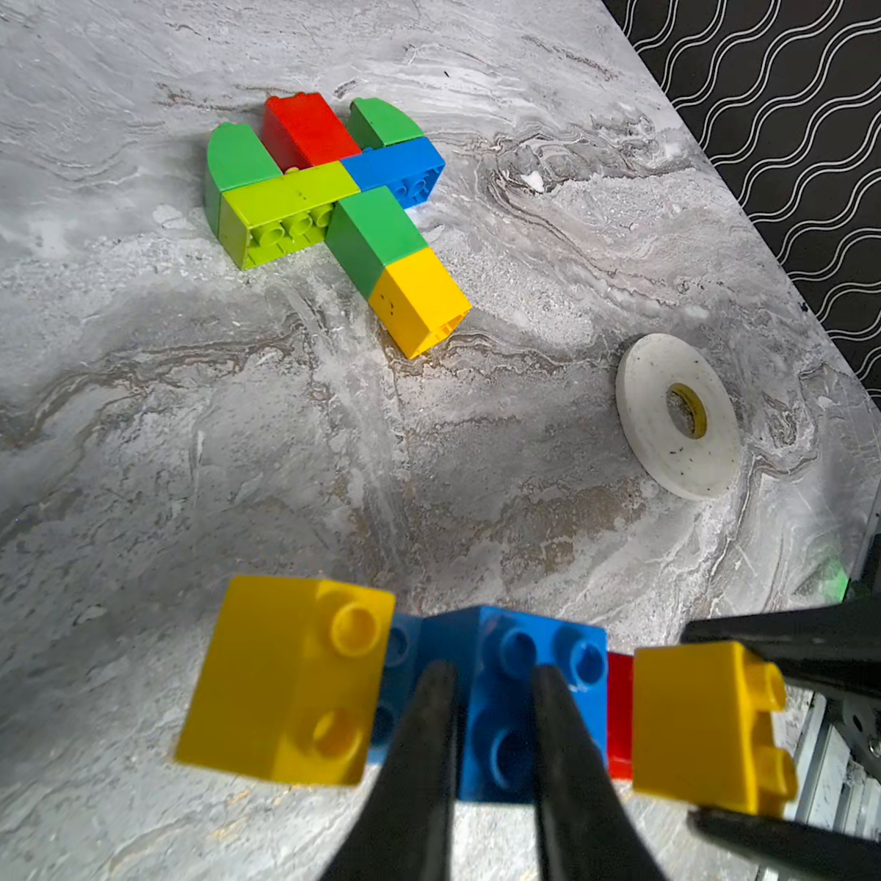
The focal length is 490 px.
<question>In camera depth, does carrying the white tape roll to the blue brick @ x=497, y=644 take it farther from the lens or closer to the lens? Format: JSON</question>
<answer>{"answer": "closer"}</answer>
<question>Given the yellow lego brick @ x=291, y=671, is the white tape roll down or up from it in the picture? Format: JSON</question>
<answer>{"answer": "up"}</answer>
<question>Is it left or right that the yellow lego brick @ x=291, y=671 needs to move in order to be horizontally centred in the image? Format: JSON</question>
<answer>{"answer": "right"}</answer>
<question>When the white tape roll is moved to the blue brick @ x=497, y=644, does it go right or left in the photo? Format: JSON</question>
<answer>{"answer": "left"}</answer>
